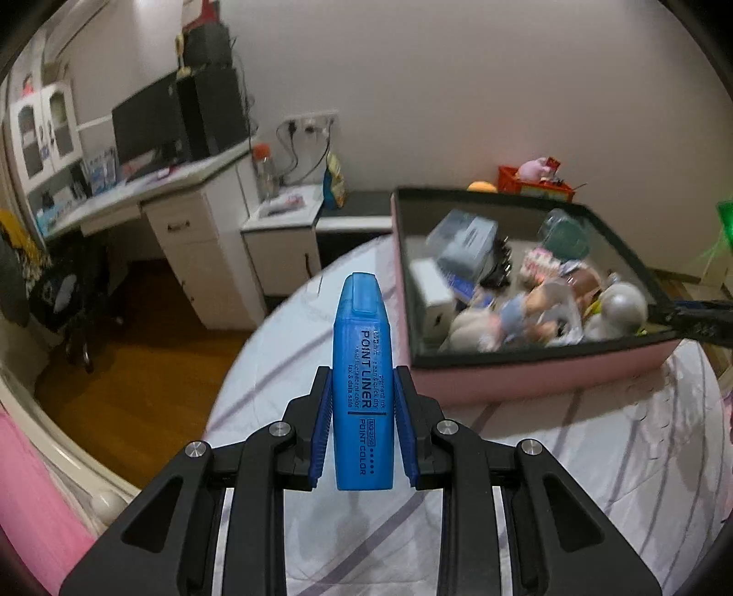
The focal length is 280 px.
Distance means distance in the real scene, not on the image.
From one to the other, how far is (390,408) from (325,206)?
1.124m

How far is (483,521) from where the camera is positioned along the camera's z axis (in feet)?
0.133

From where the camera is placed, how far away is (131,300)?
4.694ft

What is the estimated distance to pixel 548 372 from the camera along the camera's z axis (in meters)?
0.146

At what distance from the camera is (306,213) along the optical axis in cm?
103.4

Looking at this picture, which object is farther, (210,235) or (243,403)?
(210,235)

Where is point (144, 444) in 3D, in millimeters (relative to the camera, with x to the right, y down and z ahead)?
(-847, 563, 763)

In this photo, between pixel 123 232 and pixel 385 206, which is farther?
pixel 123 232

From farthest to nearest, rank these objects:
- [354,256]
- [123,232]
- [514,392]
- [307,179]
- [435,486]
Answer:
[123,232]
[307,179]
[354,256]
[514,392]
[435,486]

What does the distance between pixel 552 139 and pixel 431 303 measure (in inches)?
54.66

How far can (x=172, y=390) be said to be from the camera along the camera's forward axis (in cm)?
96.3

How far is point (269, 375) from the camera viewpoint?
19.5 cm

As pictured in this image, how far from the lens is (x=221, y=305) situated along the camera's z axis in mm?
1096

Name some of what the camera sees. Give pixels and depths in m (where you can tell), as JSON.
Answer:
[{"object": "blue plastic highlighter pen", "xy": [363, 367], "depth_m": 0.108}, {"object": "striped white quilted bed", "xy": [596, 482]}]

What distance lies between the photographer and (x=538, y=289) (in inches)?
5.96

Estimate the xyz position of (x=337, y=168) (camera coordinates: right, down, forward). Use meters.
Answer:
(-0.092, -0.559, 1.085)

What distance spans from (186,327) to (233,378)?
1298 mm

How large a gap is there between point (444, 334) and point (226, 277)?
0.973m
